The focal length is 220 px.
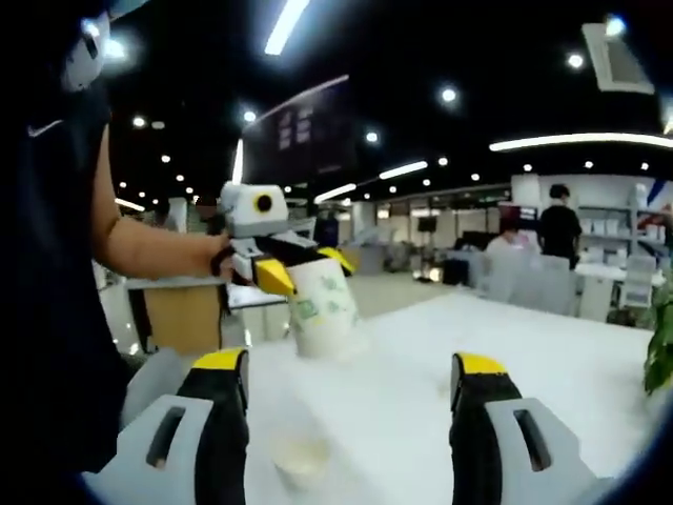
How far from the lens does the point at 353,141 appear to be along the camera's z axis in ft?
1.93

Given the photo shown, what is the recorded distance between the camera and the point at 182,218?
5222mm

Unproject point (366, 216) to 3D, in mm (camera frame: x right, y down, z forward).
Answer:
(574, -1209, 6676)

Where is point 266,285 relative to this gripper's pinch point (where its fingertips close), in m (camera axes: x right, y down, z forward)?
(-0.082, -0.029, 0.059)

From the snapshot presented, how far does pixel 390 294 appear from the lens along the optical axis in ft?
13.69

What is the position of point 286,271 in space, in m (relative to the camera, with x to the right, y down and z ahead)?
(-0.052, 0.014, 0.187)

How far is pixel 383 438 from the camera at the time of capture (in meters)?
0.29

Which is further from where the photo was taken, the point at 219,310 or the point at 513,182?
the point at 513,182

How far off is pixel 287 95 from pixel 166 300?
8.614 feet

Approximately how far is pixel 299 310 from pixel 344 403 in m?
0.34

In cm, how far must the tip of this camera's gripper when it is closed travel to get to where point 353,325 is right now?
5.4

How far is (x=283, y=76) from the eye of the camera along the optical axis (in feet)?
5.84

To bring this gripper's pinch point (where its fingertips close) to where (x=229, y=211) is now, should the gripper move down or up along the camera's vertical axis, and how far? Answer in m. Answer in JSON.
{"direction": "up", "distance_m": 0.112}

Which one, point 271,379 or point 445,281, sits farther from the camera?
point 445,281

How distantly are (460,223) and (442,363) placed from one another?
5.75 metres

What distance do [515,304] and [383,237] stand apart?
17.791ft

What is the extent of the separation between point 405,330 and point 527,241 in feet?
8.72

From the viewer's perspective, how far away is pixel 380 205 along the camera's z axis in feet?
21.35

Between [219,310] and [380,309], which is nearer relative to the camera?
[219,310]

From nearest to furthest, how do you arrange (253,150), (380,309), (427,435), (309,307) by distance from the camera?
(309,307), (427,435), (253,150), (380,309)

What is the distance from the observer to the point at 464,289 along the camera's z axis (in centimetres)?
391.2

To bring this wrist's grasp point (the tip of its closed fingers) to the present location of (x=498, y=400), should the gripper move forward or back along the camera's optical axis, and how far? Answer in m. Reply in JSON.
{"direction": "back", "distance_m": 0.069}

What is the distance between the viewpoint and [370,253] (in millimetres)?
5752

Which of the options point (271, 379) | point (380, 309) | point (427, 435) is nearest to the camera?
point (427, 435)

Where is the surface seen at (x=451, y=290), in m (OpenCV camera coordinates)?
(2.082, 0.695, 4.098)

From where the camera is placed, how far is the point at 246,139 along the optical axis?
33.14 inches

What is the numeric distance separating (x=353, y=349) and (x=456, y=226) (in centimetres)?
612.1
